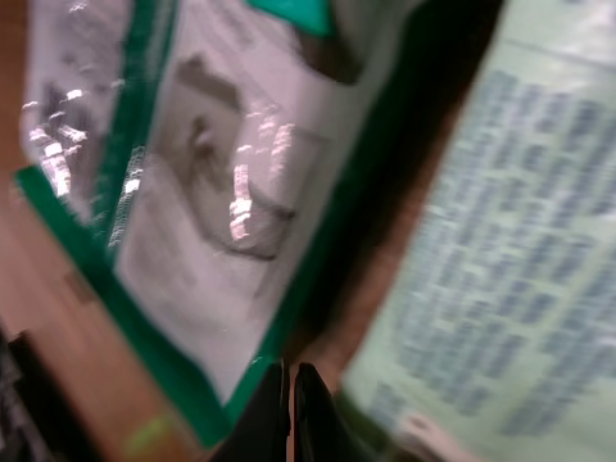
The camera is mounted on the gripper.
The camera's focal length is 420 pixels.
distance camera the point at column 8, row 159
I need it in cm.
approx. 24.3 cm

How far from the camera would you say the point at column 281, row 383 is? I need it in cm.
approx. 8.1 cm

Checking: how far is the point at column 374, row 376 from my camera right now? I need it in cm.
approx. 9.0 cm

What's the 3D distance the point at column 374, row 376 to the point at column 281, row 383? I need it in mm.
approx. 22 mm

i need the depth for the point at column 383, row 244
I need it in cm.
approx. 8.4 cm

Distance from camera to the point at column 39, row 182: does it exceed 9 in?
nope

